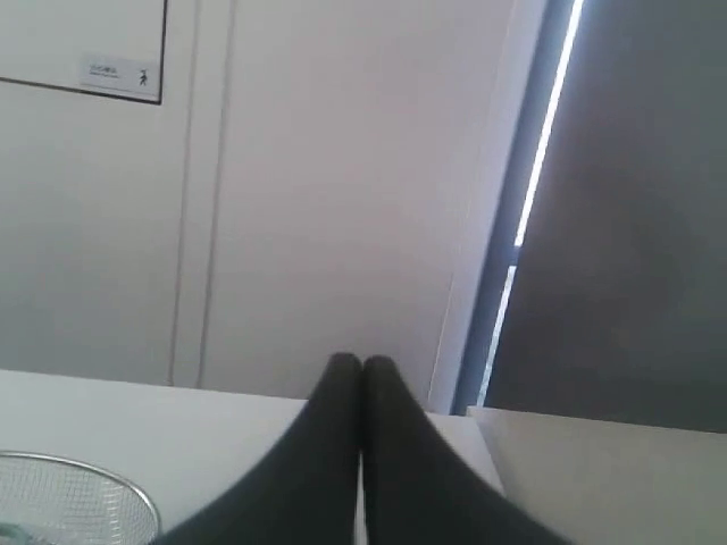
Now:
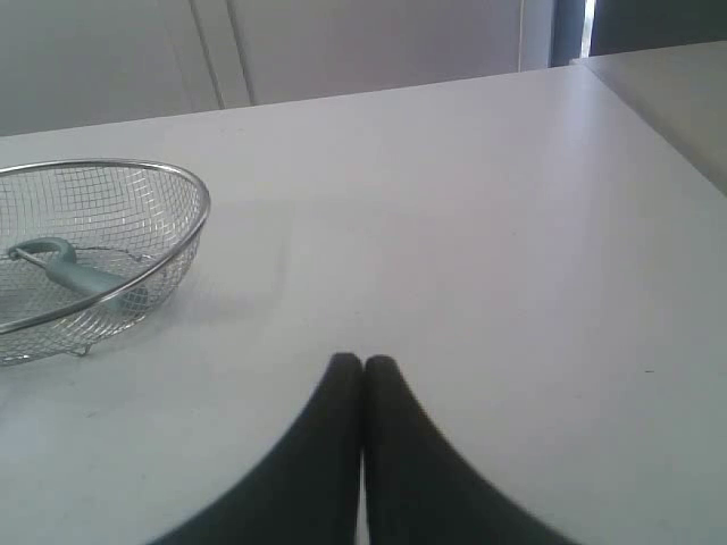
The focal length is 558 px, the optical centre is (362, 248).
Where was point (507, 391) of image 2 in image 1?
out of view
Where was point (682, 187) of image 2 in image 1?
out of view
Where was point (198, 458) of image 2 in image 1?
out of view
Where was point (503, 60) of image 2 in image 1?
[425, 363]
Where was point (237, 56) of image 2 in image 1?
[205, 311]
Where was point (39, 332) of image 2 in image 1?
out of view
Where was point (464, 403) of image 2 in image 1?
out of view
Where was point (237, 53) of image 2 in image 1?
[205, 310]
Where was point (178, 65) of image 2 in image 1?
[151, 308]
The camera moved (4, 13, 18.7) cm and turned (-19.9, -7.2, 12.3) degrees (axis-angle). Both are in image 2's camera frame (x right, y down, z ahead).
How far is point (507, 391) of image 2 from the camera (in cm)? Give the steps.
Match in image 1: out of view, so can't triangulate
Estimated depth ≈ 31.3 cm
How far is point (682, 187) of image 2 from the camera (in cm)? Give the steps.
Match in image 1: out of view, so can't triangulate
Estimated depth ≈ 45.6 cm
